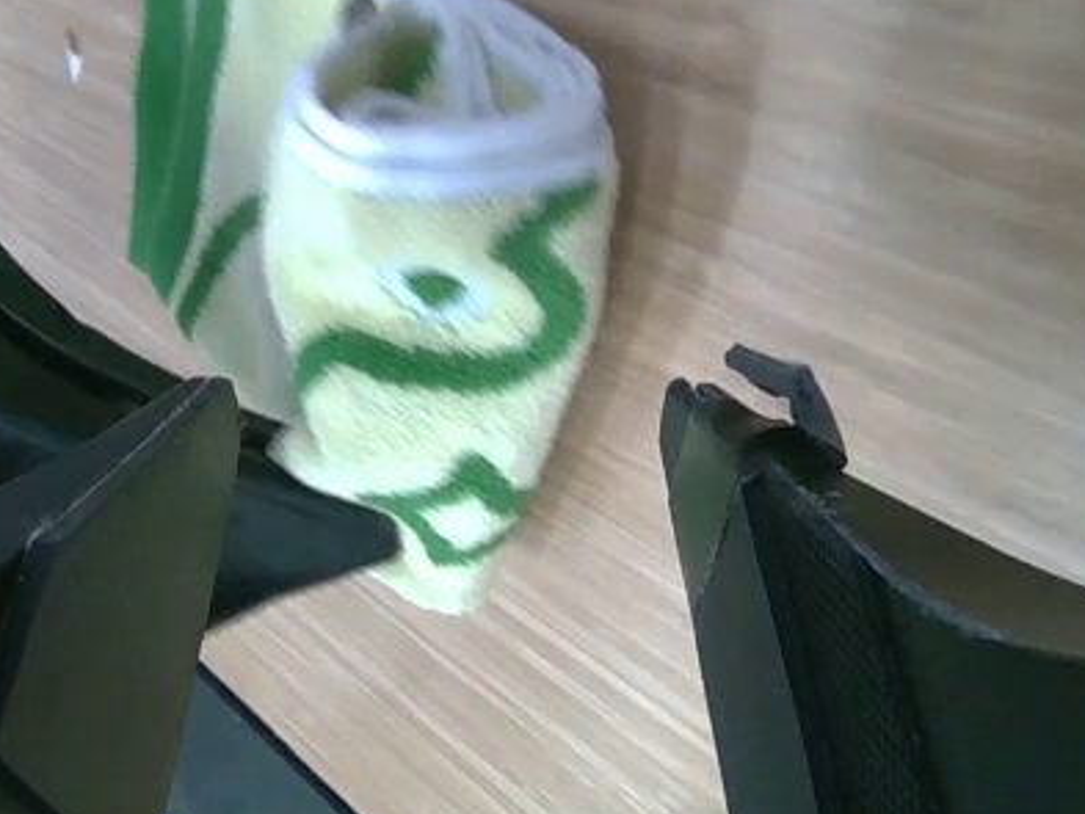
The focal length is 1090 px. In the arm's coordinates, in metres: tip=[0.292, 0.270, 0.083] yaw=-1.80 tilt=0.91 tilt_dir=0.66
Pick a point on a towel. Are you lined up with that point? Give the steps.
Towel: pixel (371, 208)
Where the gripper would land if it went straight down: (724, 279)
Error right in the image ≈ -0.034 m
Error up in the image ≈ 0.018 m
Image right, in the arm's axes = (cos(yaw), sin(yaw)) = (cos(-1.80), sin(-1.80)) = (-0.227, -0.974)
Image up, in the arm's axes = (-sin(yaw), cos(yaw)) = (0.974, -0.227)
Move = error right × image right + error up × image up = -0.034 × (-0.227, -0.974) + 0.018 × (0.974, -0.227) = (0.025, 0.029) m
New position = tip + move = (0.292, 0.270) + (0.025, 0.029) = (0.317, 0.299) m
Length of the move = √(0.025² + 0.029²) = 0.038 m
Lined up (within 0.02 m)? 0.038 ≥ 0.02, so no
